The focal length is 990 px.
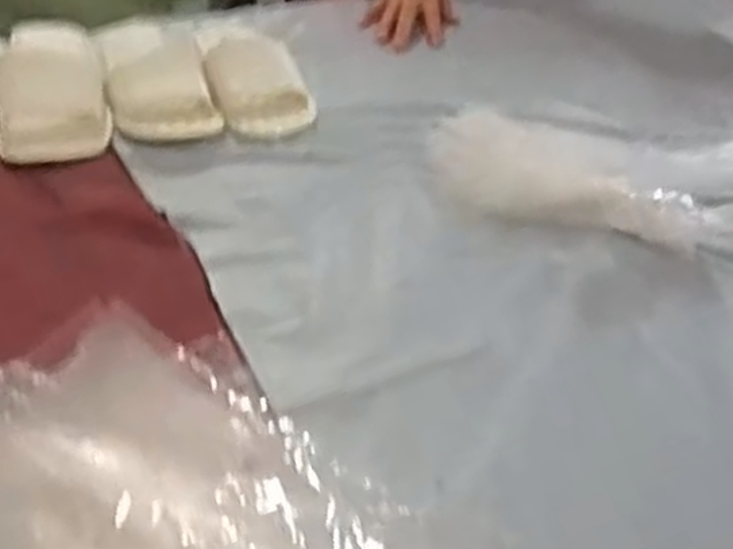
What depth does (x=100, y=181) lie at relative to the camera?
858mm

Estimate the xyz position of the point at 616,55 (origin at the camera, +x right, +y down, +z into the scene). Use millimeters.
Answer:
(270, -236, 1073)

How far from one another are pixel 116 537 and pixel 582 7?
0.85m

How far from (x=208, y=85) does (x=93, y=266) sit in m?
0.24

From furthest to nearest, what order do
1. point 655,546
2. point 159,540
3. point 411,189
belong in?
point 411,189 > point 655,546 > point 159,540

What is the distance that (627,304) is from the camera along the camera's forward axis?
0.77 m

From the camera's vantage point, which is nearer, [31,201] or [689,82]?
[31,201]

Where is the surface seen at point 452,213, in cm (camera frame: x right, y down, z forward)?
(7.4, -5.2, 84.8)

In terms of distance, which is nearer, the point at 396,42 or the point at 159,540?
the point at 159,540

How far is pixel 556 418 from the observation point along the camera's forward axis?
0.68 metres

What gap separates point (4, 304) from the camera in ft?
2.42

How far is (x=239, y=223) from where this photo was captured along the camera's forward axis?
82.9 cm

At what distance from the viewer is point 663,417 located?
2.248ft

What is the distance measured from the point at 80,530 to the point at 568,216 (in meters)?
0.50

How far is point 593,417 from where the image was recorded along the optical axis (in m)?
0.68

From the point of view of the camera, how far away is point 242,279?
764 millimetres

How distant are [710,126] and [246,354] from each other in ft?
1.72

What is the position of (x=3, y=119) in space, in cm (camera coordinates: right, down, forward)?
(-31.9, -13.6, 89.2)

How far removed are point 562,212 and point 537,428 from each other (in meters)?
0.24

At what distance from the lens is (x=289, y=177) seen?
0.86 meters

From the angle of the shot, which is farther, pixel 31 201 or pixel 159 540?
pixel 31 201

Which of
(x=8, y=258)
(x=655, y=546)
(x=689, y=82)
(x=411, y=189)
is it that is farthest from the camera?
(x=689, y=82)

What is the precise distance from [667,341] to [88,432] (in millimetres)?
421
